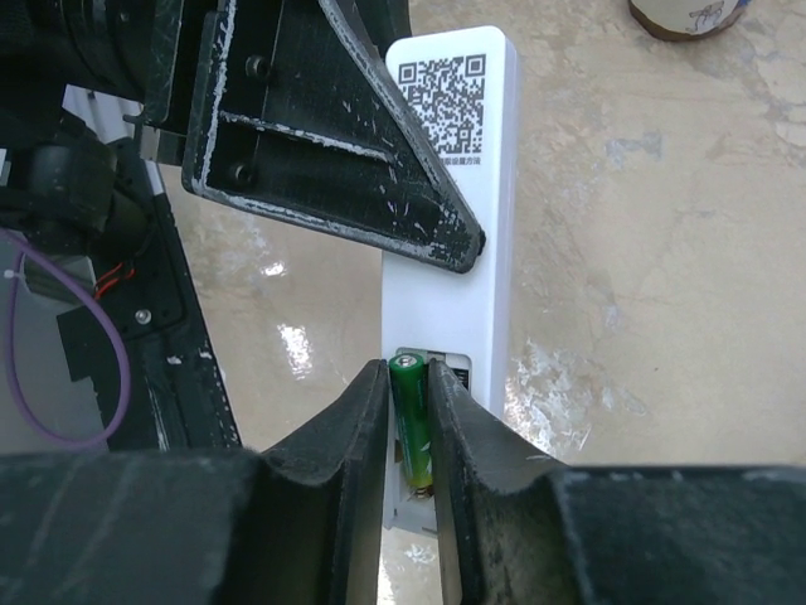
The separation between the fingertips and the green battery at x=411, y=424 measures 0.016 m.
